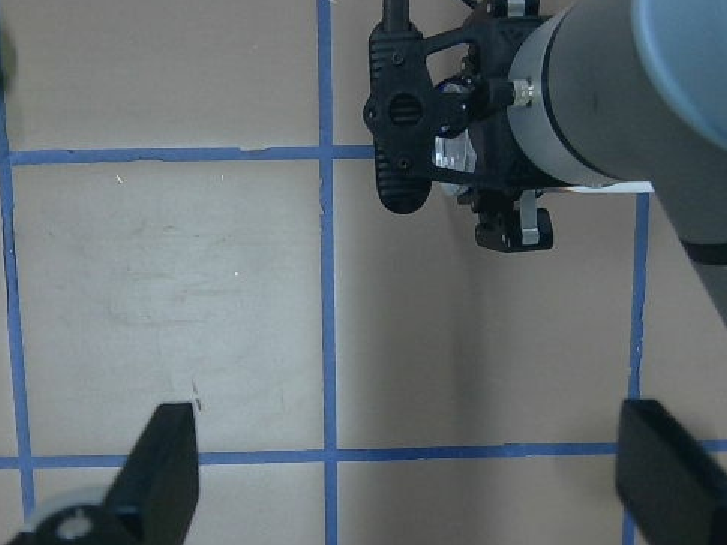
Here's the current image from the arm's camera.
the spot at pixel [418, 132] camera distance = 30.4 centimetres.
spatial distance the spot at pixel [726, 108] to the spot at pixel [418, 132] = 15.6 centimetres.
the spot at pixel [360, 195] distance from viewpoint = 52.5 centimetres.
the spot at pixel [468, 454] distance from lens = 56.4 centimetres.
